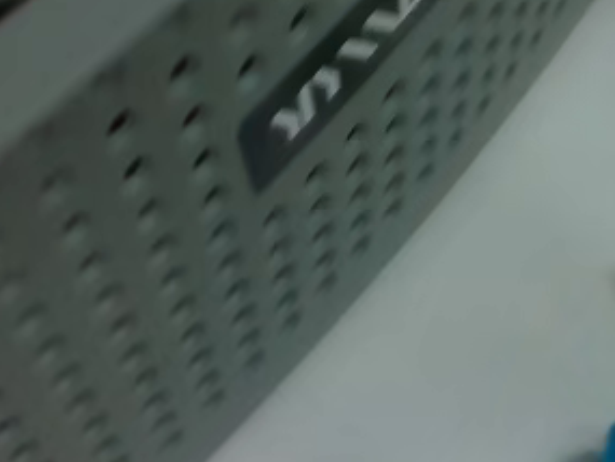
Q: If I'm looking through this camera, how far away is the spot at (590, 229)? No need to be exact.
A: 284 millimeters.
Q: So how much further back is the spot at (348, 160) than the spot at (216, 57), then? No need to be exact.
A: 55 millimeters.
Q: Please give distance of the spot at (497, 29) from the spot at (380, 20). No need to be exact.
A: 53 millimeters.
